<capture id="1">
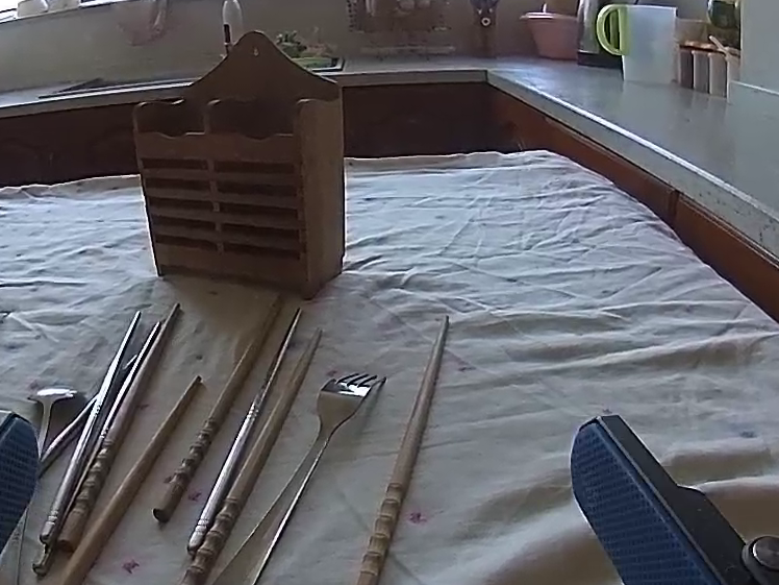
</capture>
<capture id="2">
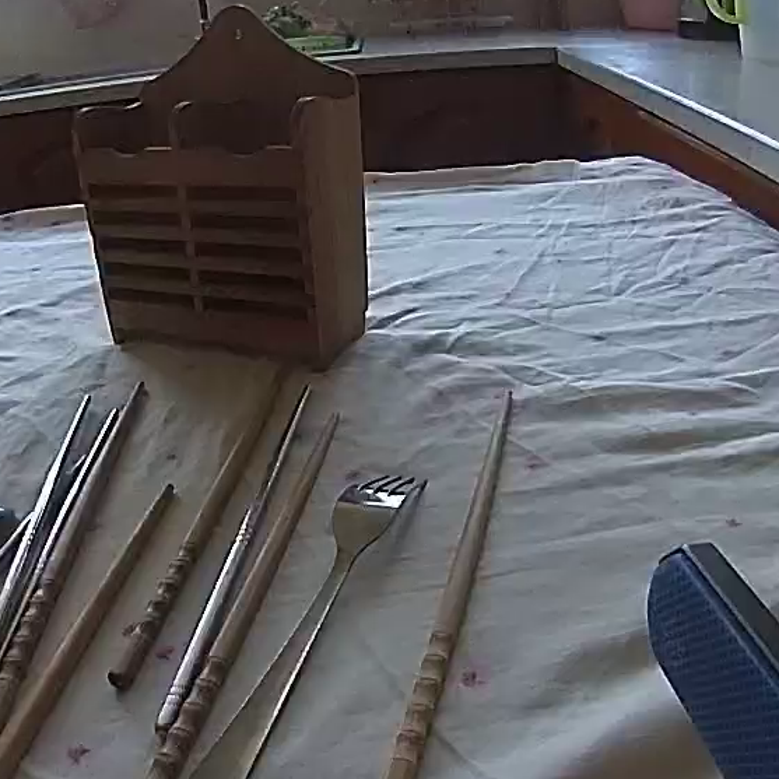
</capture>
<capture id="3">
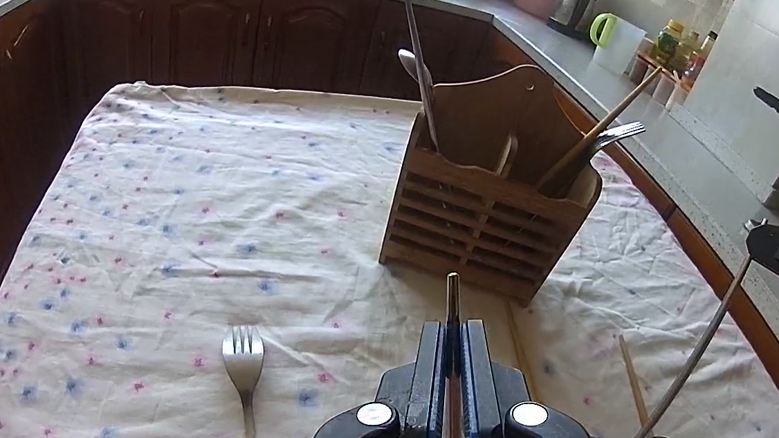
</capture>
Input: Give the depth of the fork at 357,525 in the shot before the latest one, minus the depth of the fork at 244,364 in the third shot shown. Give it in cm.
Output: 7.2
